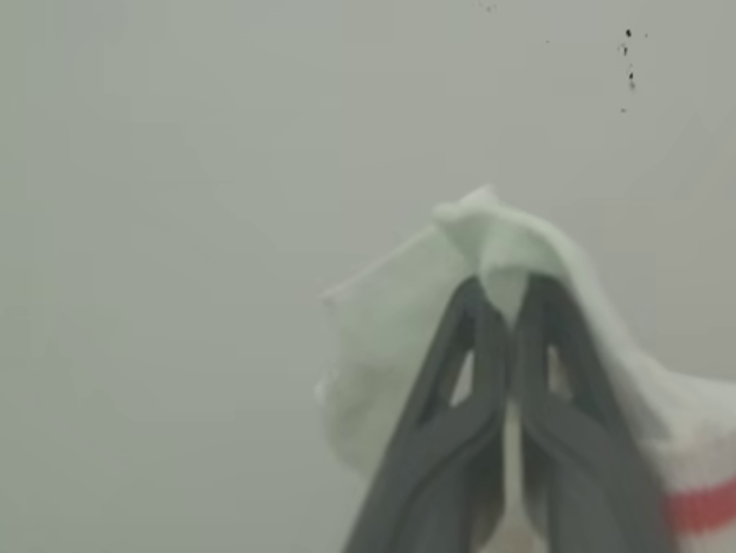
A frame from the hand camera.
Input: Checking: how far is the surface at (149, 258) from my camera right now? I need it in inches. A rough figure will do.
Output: 20 inches
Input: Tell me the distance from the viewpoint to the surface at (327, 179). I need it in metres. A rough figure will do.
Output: 0.52 metres
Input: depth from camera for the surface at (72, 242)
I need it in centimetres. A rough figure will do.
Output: 51 centimetres
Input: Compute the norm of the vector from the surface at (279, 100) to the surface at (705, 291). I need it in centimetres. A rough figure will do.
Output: 30 centimetres
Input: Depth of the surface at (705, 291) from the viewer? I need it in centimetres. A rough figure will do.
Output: 52 centimetres
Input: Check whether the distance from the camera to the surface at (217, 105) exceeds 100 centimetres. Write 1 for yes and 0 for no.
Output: 0
